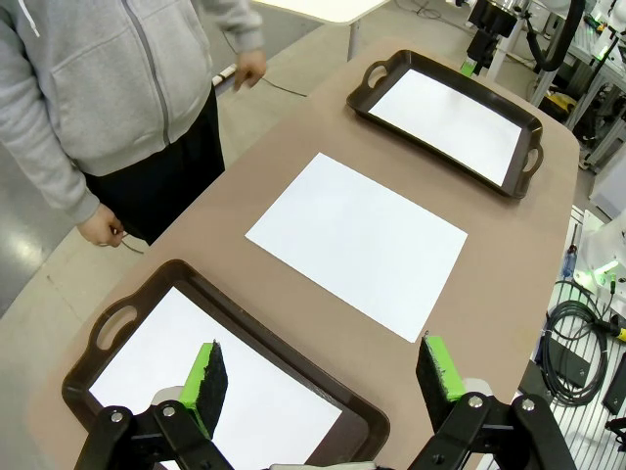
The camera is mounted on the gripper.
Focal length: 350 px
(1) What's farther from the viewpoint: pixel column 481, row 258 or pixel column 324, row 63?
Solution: The more distant is pixel column 324, row 63.
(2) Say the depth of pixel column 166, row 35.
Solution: Its depth is about 0.45 m.
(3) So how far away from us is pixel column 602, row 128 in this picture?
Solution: 1.74 m or so.
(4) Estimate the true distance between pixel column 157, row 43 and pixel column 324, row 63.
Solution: The distance is about 1.97 m.
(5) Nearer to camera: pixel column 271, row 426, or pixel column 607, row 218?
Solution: Pretty sure it's pixel column 271, row 426.
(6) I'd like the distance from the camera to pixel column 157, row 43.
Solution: Roughly 0.44 m.
